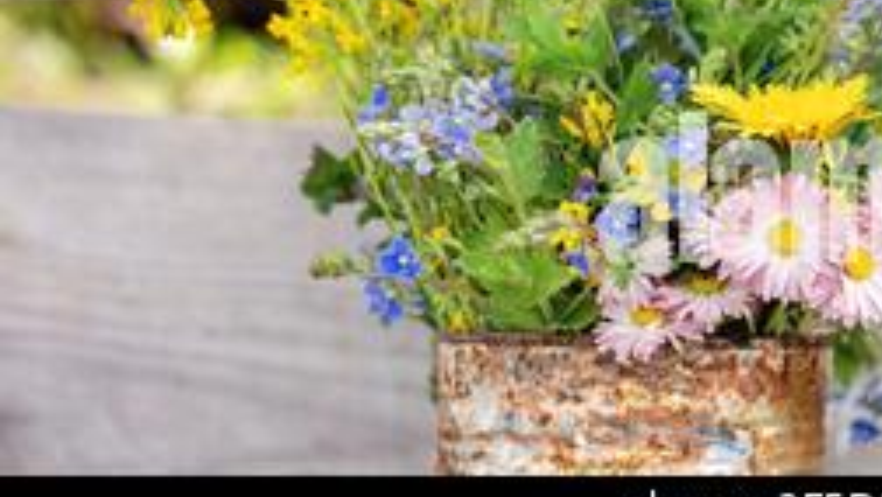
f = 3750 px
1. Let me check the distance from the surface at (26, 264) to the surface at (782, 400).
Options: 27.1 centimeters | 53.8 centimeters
27.1 centimeters
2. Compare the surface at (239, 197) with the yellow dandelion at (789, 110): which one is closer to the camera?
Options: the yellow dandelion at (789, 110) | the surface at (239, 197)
the yellow dandelion at (789, 110)
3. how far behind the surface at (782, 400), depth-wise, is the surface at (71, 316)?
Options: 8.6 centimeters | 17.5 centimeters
17.5 centimeters
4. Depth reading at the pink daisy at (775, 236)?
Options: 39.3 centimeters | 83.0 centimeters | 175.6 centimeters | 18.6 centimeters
83.0 centimeters
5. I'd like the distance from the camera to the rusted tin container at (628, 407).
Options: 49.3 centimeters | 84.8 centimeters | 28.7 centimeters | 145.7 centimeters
84.8 centimeters
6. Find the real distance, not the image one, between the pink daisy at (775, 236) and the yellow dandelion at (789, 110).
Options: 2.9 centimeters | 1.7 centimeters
2.9 centimeters
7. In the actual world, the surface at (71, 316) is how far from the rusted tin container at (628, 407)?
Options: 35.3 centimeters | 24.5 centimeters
24.5 centimeters
